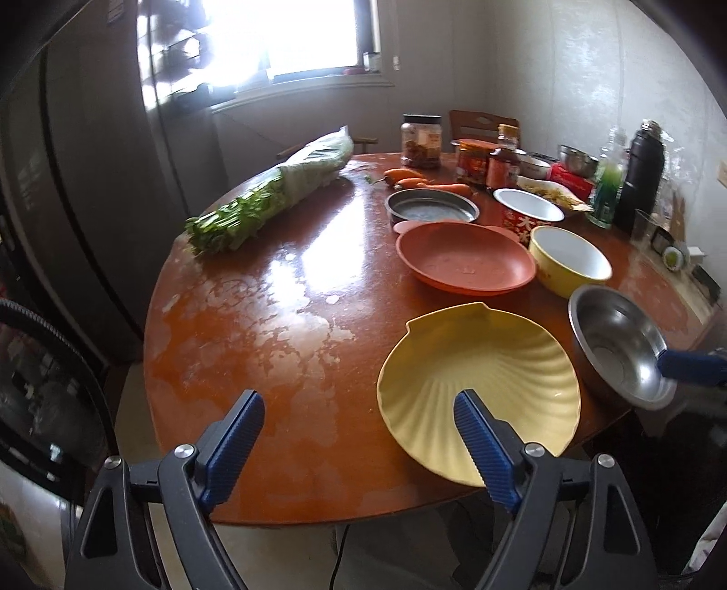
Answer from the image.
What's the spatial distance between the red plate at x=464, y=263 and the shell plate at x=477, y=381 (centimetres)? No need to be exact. 16 cm or so.
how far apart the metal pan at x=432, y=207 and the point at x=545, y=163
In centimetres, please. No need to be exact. Approximately 46 cm.
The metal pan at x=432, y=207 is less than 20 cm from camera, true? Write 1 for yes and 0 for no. 0
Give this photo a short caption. Dishes and vegetables on a wooden table
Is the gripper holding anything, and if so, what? No, it isn't holding anything
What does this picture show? A reddish-brown table by a window holds plates, bowls, bottles, carrots and a bundle of leafy greens, with black and blue gripper fingers in the foreground.
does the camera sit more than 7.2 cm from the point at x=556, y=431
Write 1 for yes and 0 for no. 1
